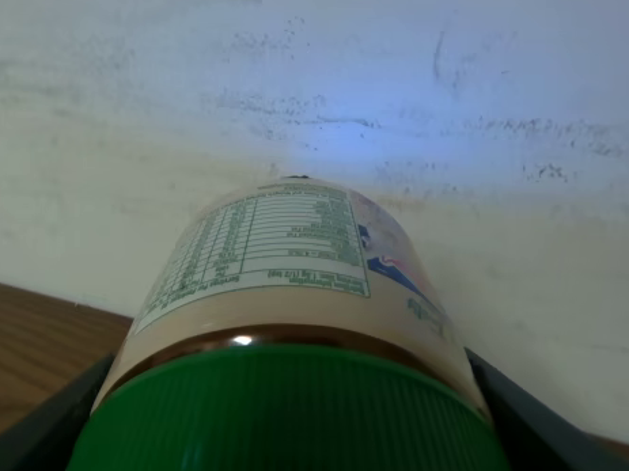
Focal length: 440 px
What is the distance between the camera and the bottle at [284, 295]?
Approx. 6.8 cm
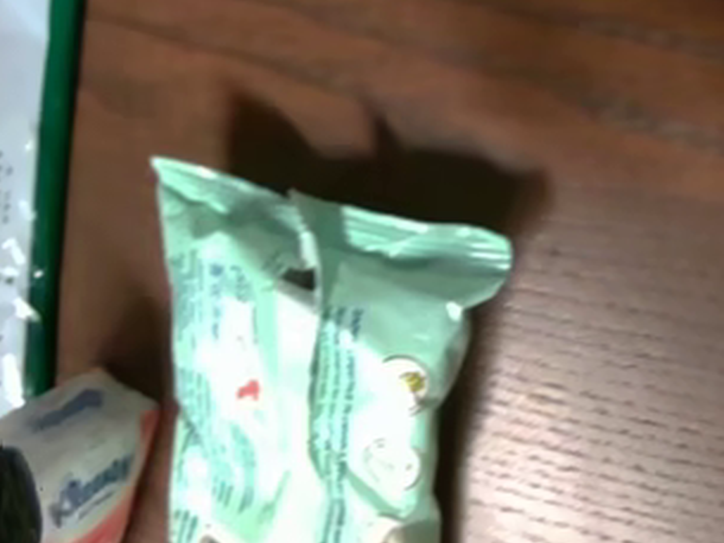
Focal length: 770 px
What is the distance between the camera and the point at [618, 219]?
Approx. 16.3 cm
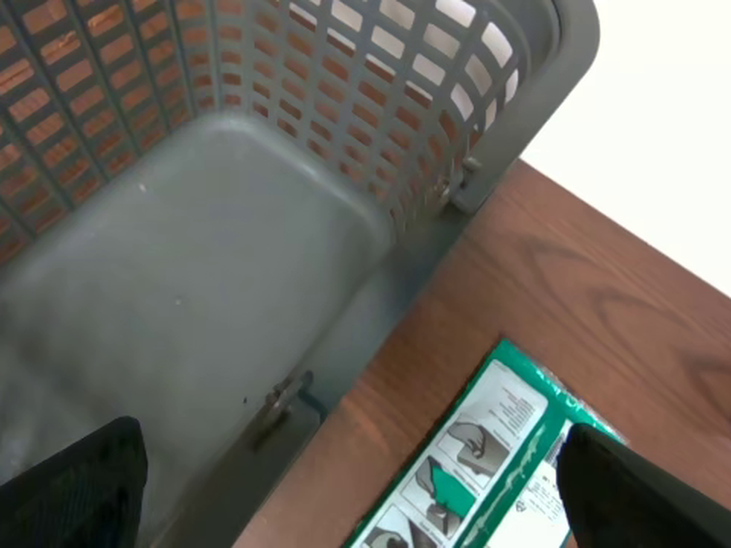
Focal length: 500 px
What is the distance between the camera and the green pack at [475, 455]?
Approx. 40.6 cm
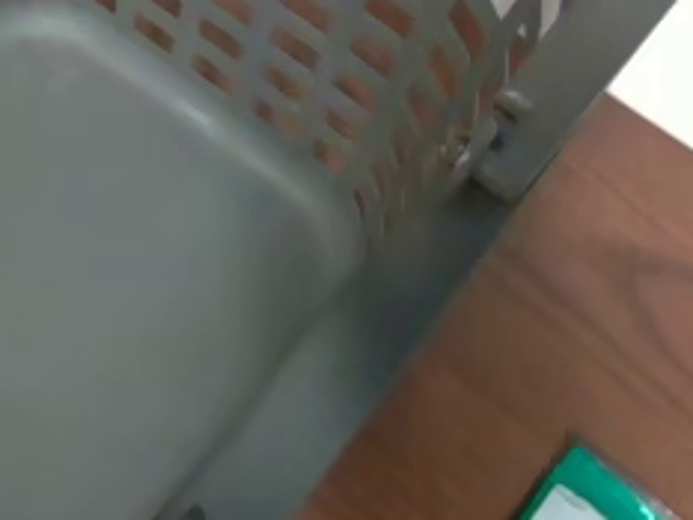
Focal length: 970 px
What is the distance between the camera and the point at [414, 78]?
Approx. 38.6 cm
